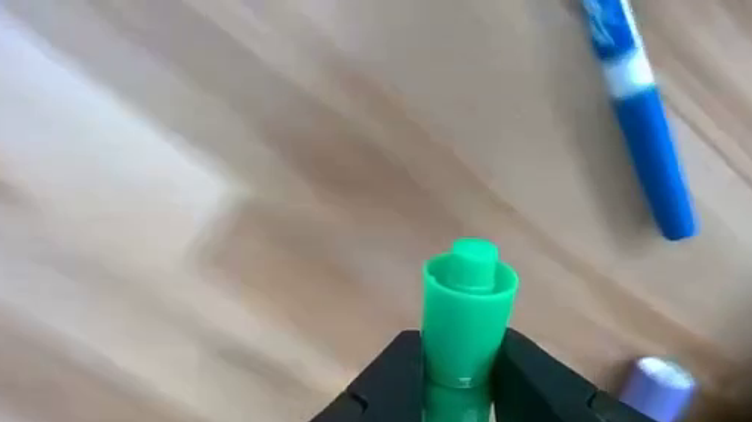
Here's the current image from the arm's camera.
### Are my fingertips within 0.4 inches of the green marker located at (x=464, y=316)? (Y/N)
N

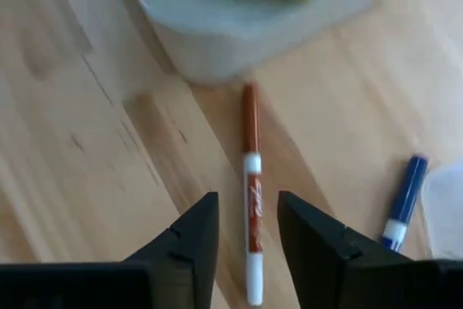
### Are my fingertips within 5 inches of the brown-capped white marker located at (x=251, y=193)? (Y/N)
Y

